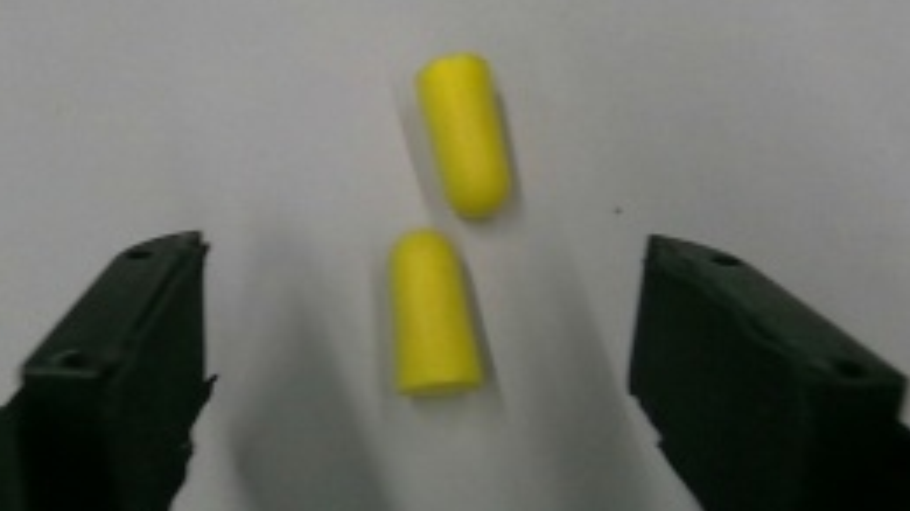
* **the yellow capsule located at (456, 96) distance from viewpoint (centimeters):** 12
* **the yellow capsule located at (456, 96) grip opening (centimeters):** 1
